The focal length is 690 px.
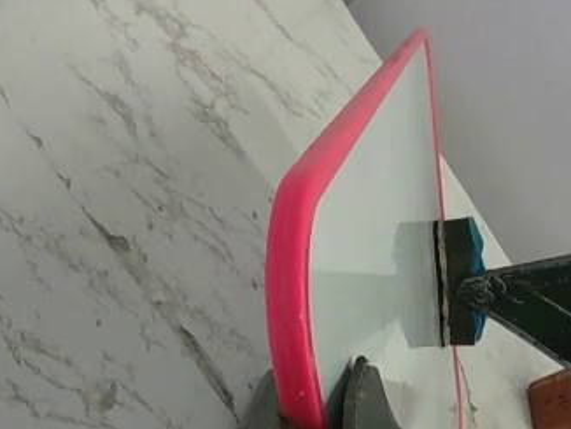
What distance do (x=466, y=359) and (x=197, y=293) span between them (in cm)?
29.6

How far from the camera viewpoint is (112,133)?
0.389m

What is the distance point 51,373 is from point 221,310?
0.375 ft

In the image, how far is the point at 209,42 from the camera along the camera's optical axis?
20.33 inches

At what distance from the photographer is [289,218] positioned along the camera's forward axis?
114mm

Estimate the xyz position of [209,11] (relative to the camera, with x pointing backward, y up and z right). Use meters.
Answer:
(-0.540, 0.151, -0.056)

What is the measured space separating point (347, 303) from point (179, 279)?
236 millimetres

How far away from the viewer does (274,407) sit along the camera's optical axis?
0.111 meters

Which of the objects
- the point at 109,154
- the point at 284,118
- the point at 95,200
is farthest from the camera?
the point at 284,118

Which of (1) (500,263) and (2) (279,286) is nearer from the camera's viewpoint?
(2) (279,286)

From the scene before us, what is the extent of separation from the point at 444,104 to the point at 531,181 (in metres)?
0.138

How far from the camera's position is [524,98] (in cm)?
78.1

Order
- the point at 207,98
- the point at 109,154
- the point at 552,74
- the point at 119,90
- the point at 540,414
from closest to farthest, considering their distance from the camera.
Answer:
the point at 109,154 < the point at 119,90 < the point at 207,98 < the point at 540,414 < the point at 552,74

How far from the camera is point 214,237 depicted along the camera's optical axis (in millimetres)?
407

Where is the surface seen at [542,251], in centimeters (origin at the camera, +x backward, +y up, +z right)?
(-82.3, -4.5, 31.4)

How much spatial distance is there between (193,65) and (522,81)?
44.1 cm

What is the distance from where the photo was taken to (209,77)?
49.1 cm

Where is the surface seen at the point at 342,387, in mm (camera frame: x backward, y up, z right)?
(-127, -33, 11)

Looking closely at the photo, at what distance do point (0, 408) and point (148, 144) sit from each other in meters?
0.188

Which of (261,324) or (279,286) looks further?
(261,324)

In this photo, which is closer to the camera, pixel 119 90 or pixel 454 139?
pixel 119 90

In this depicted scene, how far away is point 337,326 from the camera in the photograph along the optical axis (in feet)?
0.424

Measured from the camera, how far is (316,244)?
117 millimetres
